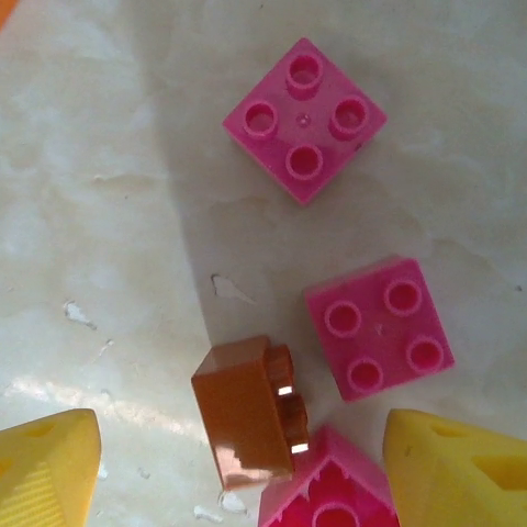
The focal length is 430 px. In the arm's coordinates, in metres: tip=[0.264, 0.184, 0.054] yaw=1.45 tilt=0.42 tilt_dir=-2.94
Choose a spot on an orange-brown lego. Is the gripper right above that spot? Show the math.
Orange-brown lego: at (245, 412)
Where the gripper would land: (250, 404)
Offset right in the image ~ -0.001 m
Offset up in the image ~ -0.002 m
Image right, in the arm's axes = (cos(yaw), sin(yaw)) = (cos(1.45), sin(1.45)) = (0.121, 0.993)
Image up, in the arm's axes = (-sin(yaw), cos(yaw)) = (-0.993, 0.121)
Move = offset right * image right + offset up * image up = -0.001 * (0.121, 0.993) + (-0.002) * (-0.993, 0.121) = (0.002, -0.001) m
Target = tip + move = (0.264, 0.184) + (0.002, -0.001) = (0.266, 0.183) m
Length of the move = sqrt(0.002**2 + (-0.001)**2) = 0.002 m
Lined up (within 0.02 m)? 0.002 < 0.02, so yes
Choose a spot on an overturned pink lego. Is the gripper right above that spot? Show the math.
Overturned pink lego: at (327, 494)
Where the gripper would land: (250, 404)
Offset right in the image ~ 0.021 m
Offset up in the image ~ -0.030 m
Image right, in the arm's axes = (cos(yaw), sin(yaw)) = (cos(1.45), sin(1.45)) = (0.121, 0.993)
Image up, in the arm's axes = (-sin(yaw), cos(yaw)) = (-0.993, 0.121)
Move = offset right * image right + offset up * image up = 0.021 * (0.121, 0.993) + (-0.030) * (-0.993, 0.121) = (0.032, 0.017) m
Target = tip + move = (0.264, 0.184) + (0.032, 0.017) = (0.296, 0.201) m
Length of the move = sqrt(0.032**2 + 0.017**2) = 0.036 m
Lined up (within 0.02 m)? 0.036 >= 0.02, so no
